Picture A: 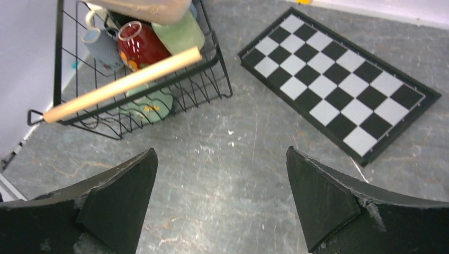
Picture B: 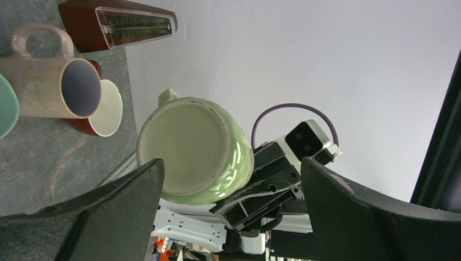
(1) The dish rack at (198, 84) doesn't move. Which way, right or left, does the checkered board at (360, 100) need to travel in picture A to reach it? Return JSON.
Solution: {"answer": "left"}
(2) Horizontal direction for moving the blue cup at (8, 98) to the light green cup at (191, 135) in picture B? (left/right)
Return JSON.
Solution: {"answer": "right"}
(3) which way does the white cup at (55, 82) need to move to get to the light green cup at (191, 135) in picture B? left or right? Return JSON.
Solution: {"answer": "right"}
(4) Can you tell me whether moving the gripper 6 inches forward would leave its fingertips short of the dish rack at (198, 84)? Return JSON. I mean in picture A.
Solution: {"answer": true}
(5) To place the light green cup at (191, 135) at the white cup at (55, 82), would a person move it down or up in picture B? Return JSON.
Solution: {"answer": "up"}
